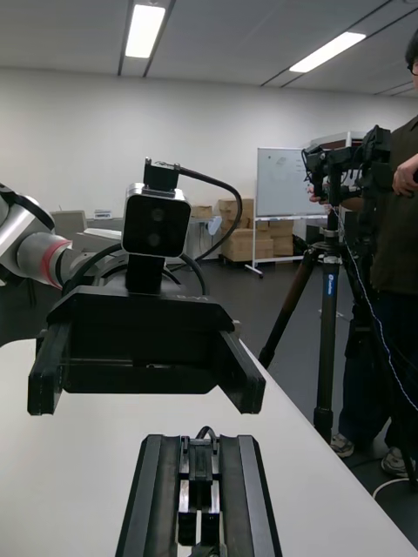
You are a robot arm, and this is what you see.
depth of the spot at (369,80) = 5182 mm
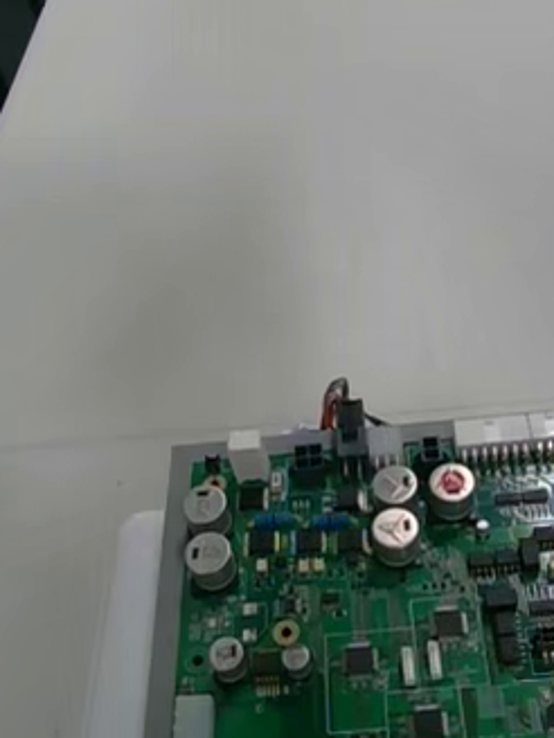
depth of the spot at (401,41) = 890 mm
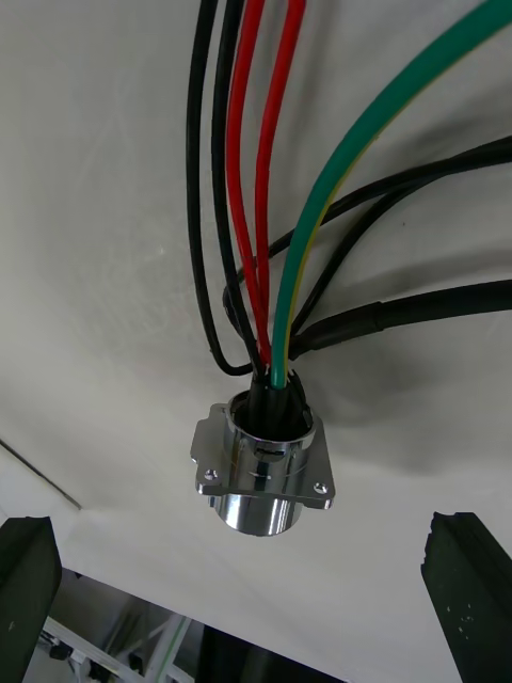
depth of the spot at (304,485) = 99 mm
